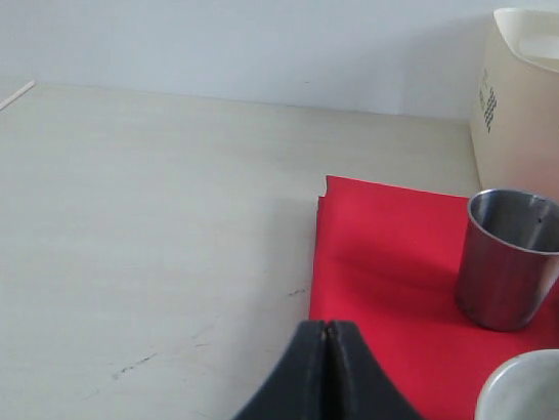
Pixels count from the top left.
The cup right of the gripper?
yep

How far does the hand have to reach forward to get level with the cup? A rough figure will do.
19 centimetres

